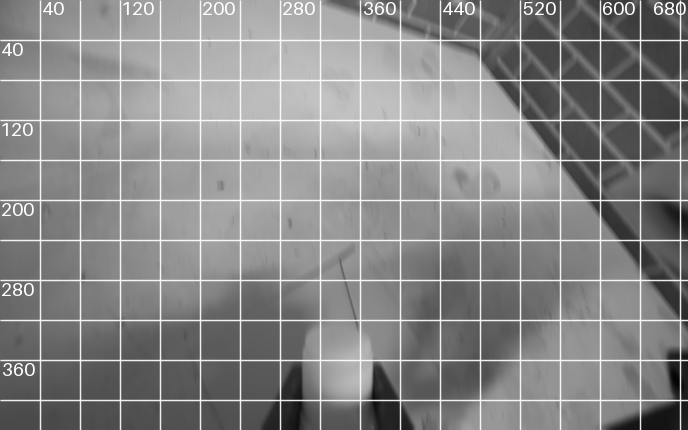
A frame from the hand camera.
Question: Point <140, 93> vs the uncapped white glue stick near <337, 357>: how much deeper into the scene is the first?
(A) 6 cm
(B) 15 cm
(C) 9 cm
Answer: (C)

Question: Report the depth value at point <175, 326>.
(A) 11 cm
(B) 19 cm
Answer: (A)

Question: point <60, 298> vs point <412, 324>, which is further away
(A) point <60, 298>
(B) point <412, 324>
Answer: (B)

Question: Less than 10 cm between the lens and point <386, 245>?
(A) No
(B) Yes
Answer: (A)

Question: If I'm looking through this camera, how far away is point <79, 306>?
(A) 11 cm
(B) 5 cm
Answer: (A)

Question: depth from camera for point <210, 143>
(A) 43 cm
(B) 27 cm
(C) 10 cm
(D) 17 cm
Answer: (D)

